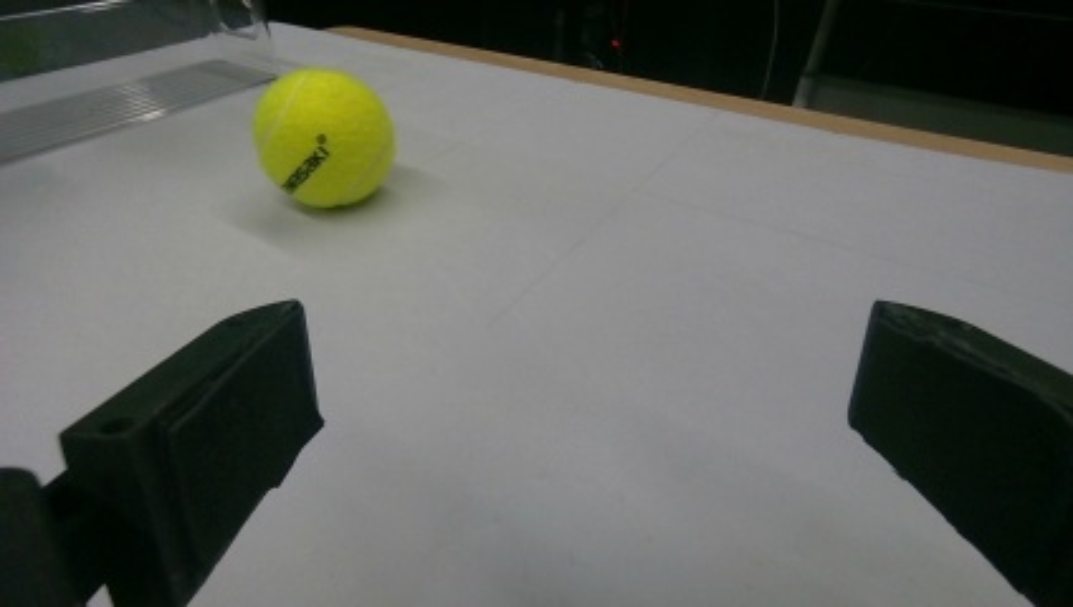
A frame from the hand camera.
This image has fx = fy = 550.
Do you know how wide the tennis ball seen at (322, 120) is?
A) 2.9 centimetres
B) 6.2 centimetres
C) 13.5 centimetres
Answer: B
